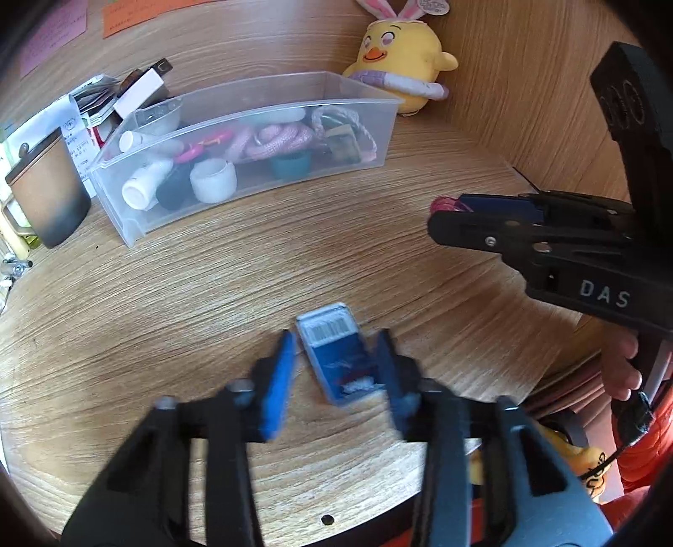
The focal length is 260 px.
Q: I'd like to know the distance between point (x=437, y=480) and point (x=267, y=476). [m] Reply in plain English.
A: The 3D distance between point (x=437, y=480) and point (x=267, y=476) comes to 0.086 metres.
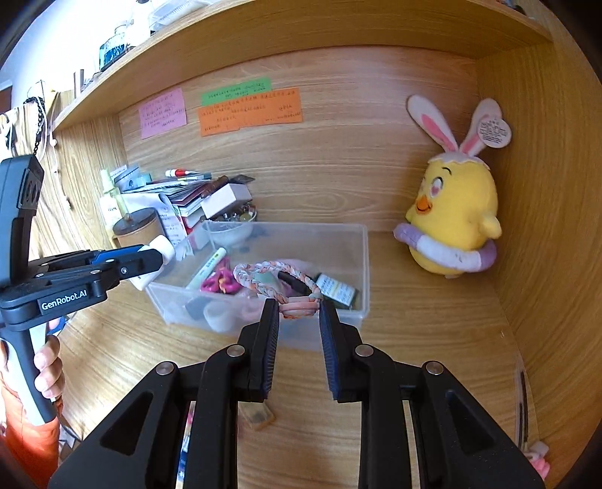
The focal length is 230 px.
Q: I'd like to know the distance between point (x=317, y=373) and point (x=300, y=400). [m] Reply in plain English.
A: The 3D distance between point (x=317, y=373) and point (x=300, y=400) comes to 0.035 metres.
